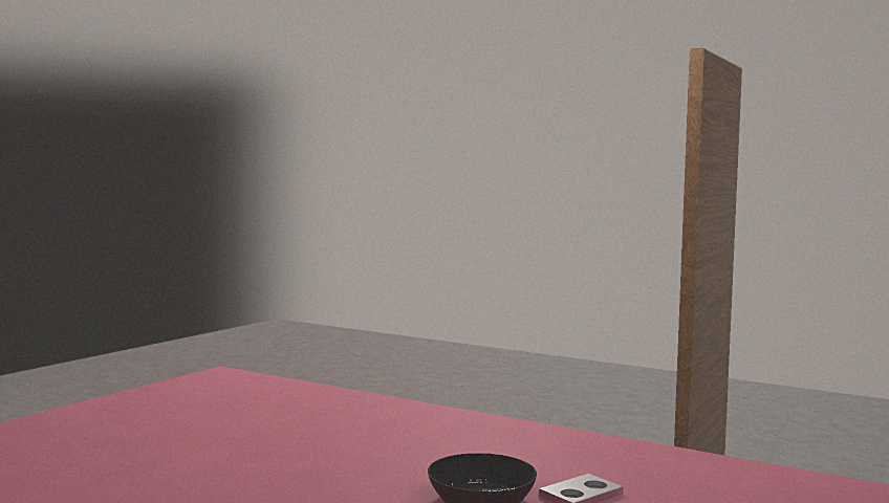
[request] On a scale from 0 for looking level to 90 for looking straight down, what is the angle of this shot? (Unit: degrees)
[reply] Approximately 5 deg.
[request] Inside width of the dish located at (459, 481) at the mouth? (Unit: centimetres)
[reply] Approximately 11 centimeters.
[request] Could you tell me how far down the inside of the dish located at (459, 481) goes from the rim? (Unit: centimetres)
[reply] Approximately 3 centimeters.
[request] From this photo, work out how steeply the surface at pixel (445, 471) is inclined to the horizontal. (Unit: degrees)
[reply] Approximately 61 deg.
